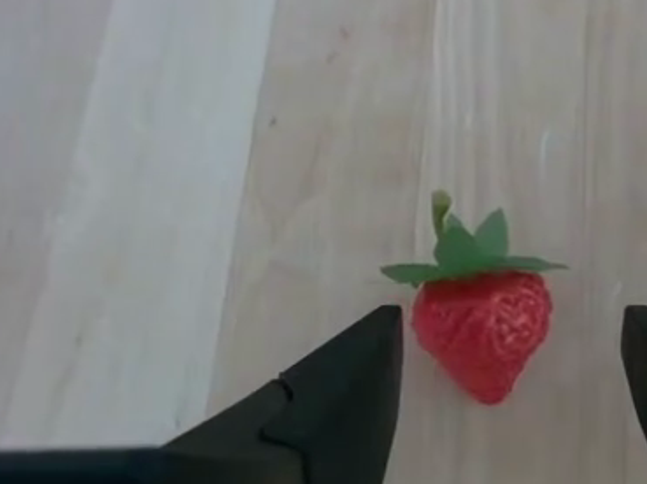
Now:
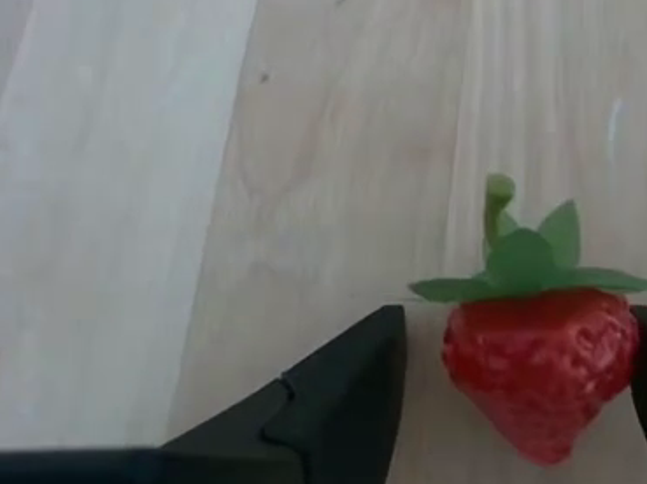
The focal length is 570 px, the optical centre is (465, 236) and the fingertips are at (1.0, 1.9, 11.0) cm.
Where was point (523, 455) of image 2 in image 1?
[471, 396]
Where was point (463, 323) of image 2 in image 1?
[424, 298]
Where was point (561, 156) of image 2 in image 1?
[502, 174]
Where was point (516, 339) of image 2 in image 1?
[459, 308]
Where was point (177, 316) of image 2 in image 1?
[213, 308]
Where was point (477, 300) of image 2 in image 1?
[434, 281]
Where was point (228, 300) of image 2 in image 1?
[252, 293]
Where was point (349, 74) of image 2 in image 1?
[339, 115]
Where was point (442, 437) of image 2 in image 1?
[414, 390]
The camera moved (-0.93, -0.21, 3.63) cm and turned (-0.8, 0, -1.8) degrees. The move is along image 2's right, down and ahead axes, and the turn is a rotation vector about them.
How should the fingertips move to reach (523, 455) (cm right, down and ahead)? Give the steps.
Match in image 1: (471, 396)
Lens distortion: small
Corrected for the turn = (471, 396) rotated by (0.8, 0, 1.8) degrees = (466, 388)
Shift in y = 388 − 455 = -67 px
Pixels from centre = 388 − 236 = 152 px
Depth = (focal length × move down − pixels from centre × move ahead) / shift = (570 × (-0.21) − 152 × 3.63) / (-67) = (-119.7 − 551.76) / (-67) = -671.46 / (-67) = 10.0 cm
Right of the camera = (x − centre x) × depth / focal length = (523 − 465) × 10.0 / 570 = 1.0 cm
Down from the camera = (y − centre y) × depth / focal length = (455 − 236) × 10.0 / 570 = 3.8 cm
From the fingertips = (right, down, depth) − fingertips = (1.0, 3.8, 10.0) − (1.0, 1.9, 11.0) = (0.0, 1.9, -1.0) cm
Between the fingers? maybe
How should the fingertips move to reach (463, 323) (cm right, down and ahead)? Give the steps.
Match in image 1: (424, 298)
Lens distortion: small
Corrected for the turn = (424, 298) rotated by (0.8, 0, 1.8) degrees = (422, 289)
Shift in x = 422 − 463 = -41 px
Pixels from centre = 422 − 465 = -43 px
Depth = (focal length × move right − pixels from centre × move ahead) / shift = (570 × (-0.93) − (-43) × 3.63) / (-41) = (-530.1 − (-156.09)) / (-41) = -374.01 / (-41) = 9.1 cm
Right of the camera = (x − centre x) × depth / focal length = (463 − 465) × 9.1 / 570 = 0.0 cm
Down from the camera = (y − centre y) × depth / focal length = (323 − 236) × 9.1 / 570 = 1.4 cm
From the fingertips = (right, down, depth) − fingertips = (0.0, 1.4, 9.1) − (1.0, 1.9, 11.0) = (-1.0, -0.5, -1.9) cm
Between the fingers? maybe
